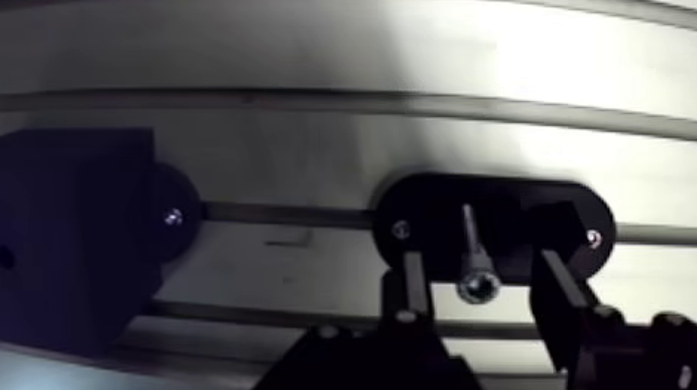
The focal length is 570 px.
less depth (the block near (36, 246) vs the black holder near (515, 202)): block
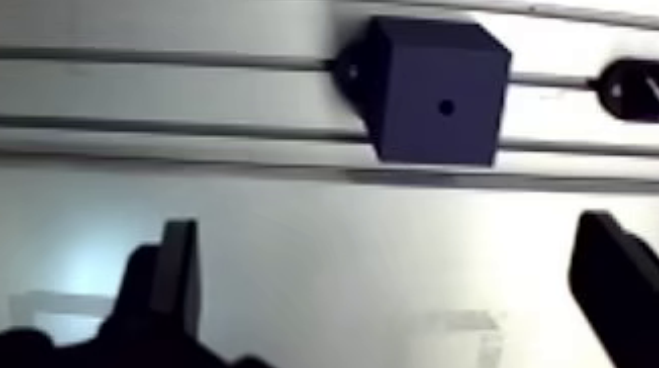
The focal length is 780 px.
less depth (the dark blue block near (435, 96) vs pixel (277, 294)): dark blue block near (435, 96)
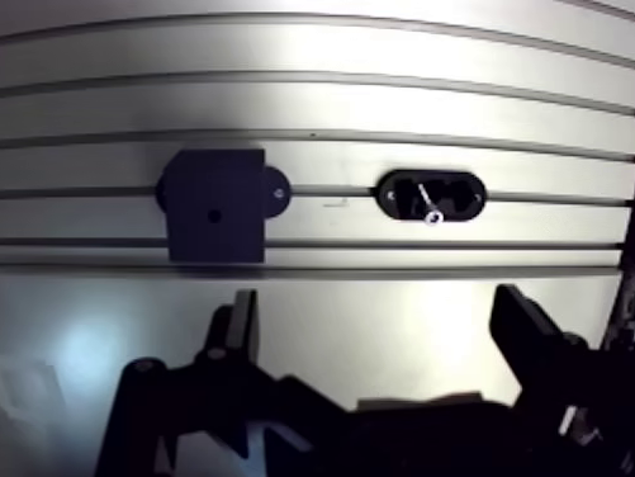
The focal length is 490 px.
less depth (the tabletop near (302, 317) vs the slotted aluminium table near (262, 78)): slotted aluminium table
